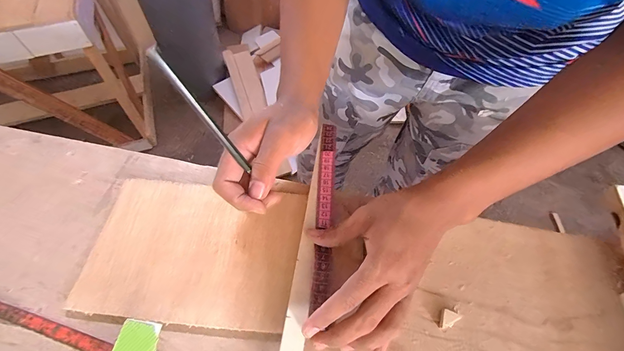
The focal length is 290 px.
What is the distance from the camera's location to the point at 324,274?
0.930ft

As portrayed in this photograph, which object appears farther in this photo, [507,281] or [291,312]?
[507,281]

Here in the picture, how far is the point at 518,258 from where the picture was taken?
1.055 ft

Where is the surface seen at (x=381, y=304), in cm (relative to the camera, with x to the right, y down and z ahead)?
(6.0, 11.1, 25.1)

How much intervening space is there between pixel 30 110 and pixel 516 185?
75.09 inches

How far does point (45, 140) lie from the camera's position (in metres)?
0.384

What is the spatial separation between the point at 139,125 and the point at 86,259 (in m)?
1.148

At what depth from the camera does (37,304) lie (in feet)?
0.921

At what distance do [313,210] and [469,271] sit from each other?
7.06 inches

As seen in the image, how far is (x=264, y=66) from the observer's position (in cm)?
145.6

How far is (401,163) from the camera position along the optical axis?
25.17 inches

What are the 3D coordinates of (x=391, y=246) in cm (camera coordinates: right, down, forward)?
(6.9, 6.2, 25.4)

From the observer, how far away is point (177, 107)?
139.0 centimetres

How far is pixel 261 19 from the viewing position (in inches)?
66.11

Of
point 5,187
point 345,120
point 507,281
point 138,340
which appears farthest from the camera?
point 345,120

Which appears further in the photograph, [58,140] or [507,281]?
[58,140]

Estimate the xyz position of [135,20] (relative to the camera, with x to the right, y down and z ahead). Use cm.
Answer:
(-92.0, -80.8, 153.9)

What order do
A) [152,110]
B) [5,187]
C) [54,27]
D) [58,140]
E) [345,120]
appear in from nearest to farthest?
[5,187] → [58,140] → [345,120] → [54,27] → [152,110]

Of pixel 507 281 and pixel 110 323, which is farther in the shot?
pixel 507 281

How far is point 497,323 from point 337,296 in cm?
16.8

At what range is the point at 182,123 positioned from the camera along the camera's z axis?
4.567 ft

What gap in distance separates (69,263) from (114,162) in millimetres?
124

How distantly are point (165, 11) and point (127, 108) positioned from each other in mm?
433
